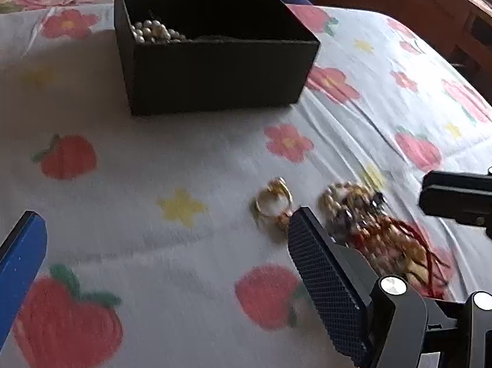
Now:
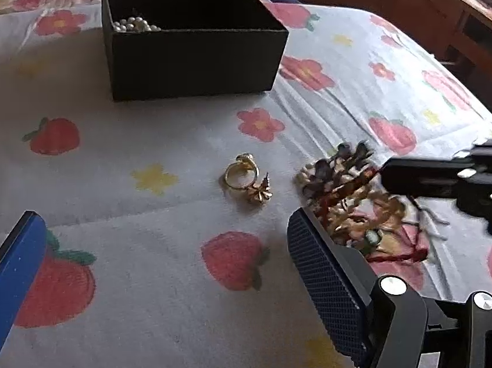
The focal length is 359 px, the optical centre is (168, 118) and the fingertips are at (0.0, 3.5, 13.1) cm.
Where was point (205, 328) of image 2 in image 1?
out of view
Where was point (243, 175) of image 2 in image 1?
[274, 201]
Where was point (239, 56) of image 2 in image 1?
[267, 68]
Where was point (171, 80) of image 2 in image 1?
[196, 94]
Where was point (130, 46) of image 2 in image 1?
[153, 56]
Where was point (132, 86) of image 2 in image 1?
[153, 99]
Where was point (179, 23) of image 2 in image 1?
[201, 29]
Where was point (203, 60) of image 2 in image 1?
[232, 73]
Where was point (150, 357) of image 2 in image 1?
out of view
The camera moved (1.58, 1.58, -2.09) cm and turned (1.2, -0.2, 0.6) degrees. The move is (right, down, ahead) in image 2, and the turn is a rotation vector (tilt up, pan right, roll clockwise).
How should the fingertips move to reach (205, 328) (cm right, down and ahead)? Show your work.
Same point in image 1: out of view, so can't triangulate
Estimated depth ~ 14.0 cm
Right of the camera ~ 1.6 cm
Down from the camera ~ 9.4 cm
Offset = (right, down, depth) - fingertips = (1.6, 9.4, 14.0) - (0.0, 3.5, 13.1) = (1.6, 5.9, 0.9) cm
If I closed now, would that point be between the fingertips? no
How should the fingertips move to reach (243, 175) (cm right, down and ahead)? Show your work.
Same point in image 1: (274, 201)
Lens distortion: too large to triangulate
Estimated depth ~ 21.0 cm
Right of the camera = (x - centre x) * depth / focal length = (243 - 168) * 21.0 / 359 = 4.4 cm
Down from the camera = (y - centre y) * depth / focal length = (175 - 118) * 21.0 / 359 = 3.3 cm
Offset = (right, down, depth) - fingertips = (4.4, 3.3, 21.0) - (0.0, 3.5, 13.1) = (4.4, -0.2, 7.9) cm
If I closed now, would that point be between the fingertips? no
